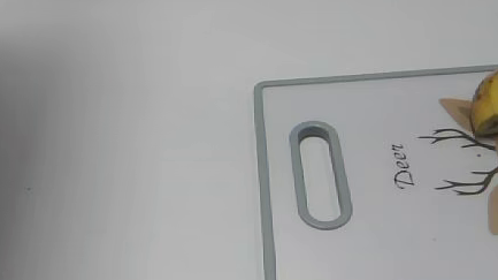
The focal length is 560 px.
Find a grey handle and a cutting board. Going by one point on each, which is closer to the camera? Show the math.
Grey handle: at (313, 129), depth ≈ 47.6 cm
Cutting board: at (415, 211), depth ≈ 41.4 cm
Compare the depths: 41.4 < 47.6
Answer: cutting board
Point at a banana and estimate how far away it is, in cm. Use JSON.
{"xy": [497, 96], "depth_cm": 44.6}
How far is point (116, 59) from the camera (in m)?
0.565
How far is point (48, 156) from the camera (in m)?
0.485
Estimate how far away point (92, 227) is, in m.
0.433
